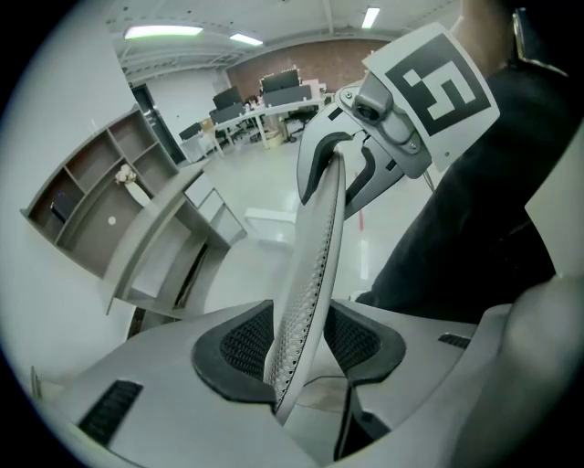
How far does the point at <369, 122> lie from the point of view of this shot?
I'd say 8.4 centimeters.
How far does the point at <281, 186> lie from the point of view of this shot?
I'd say 163.6 centimeters.
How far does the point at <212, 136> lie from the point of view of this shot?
I'd say 241.1 centimeters.
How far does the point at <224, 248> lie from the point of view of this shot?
I'd say 109.9 centimeters.
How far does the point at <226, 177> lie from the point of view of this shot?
I'd say 209.0 centimeters.
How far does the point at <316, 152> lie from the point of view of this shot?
I'd say 12.6 centimeters.
